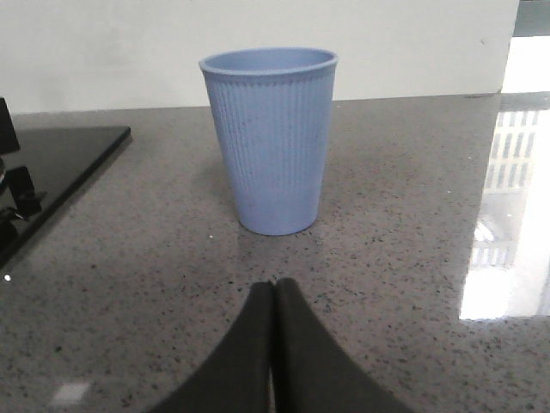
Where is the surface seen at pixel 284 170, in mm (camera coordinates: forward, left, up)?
(246, -3, 16)

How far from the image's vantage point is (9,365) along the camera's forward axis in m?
0.19

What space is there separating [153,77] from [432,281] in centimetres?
45.6

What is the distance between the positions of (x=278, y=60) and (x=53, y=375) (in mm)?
218

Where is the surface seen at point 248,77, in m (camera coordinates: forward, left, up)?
(0.216, 0.015, 0.061)

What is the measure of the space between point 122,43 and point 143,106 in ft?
0.27

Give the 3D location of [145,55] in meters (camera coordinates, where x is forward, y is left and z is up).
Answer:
(0.541, 0.169, 0.181)

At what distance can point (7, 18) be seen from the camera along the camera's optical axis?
516 mm

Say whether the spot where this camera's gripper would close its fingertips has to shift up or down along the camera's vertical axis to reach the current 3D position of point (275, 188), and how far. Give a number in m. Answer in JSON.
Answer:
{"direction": "up", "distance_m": 0.038}

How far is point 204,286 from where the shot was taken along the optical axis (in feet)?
0.76

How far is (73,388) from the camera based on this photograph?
0.18 metres

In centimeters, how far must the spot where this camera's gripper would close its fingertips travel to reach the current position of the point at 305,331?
3.2

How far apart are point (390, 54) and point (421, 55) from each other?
0.132 ft

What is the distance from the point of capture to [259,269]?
9.58 inches

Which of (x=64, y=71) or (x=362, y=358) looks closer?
(x=362, y=358)

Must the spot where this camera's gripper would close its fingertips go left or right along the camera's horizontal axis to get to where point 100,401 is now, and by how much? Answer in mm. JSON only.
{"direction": "left", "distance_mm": 73}

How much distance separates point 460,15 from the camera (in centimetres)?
52.8

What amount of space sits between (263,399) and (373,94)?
549 millimetres

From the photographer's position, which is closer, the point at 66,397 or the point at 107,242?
the point at 66,397

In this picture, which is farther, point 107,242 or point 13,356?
point 107,242

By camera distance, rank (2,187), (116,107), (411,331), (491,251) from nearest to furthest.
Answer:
(411,331) → (491,251) → (2,187) → (116,107)

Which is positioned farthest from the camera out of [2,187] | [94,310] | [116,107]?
[116,107]

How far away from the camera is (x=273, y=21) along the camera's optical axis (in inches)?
20.78

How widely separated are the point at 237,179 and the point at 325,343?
184mm

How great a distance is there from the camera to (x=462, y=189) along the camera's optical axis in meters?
0.32

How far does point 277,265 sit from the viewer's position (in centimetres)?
24.7

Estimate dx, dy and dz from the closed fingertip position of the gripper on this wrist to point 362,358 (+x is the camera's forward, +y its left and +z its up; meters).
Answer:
(0.068, -0.036, -0.039)
